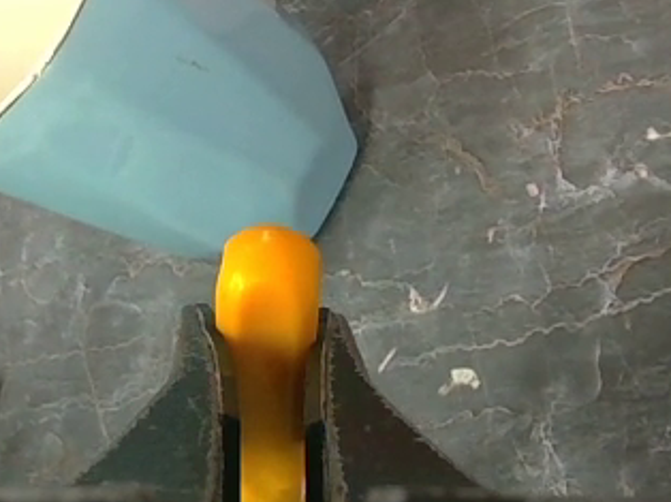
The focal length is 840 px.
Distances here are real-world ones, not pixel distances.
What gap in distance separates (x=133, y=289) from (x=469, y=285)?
128 mm

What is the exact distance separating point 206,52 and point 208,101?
0.44 inches

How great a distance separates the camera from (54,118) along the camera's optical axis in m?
0.166

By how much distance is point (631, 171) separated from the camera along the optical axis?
0.670 ft

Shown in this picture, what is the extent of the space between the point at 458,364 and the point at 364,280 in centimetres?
3.9

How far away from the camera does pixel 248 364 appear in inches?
4.94

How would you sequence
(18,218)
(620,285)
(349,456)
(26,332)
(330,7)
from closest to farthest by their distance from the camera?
(349,456), (620,285), (330,7), (26,332), (18,218)

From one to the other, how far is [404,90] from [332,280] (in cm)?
6.1

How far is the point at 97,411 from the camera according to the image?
0.282 metres

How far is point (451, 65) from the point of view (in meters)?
0.245

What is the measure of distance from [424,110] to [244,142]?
67 millimetres

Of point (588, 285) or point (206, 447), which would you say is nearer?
point (206, 447)

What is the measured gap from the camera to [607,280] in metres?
0.199

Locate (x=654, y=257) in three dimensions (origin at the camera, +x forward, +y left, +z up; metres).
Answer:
(0.194, -0.073, -0.001)

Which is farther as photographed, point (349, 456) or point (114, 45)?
point (114, 45)

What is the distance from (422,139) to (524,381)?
0.254ft

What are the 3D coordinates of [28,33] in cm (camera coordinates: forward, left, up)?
(21.2, 8.0, 5.7)

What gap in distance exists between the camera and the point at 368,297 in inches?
9.26

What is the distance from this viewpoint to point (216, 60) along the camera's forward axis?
0.186 metres

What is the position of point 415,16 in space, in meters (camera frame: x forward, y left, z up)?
(0.259, -0.025, 0.073)

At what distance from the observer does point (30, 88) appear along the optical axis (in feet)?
0.522

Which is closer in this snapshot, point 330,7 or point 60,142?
point 60,142

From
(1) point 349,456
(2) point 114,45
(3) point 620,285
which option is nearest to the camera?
(1) point 349,456
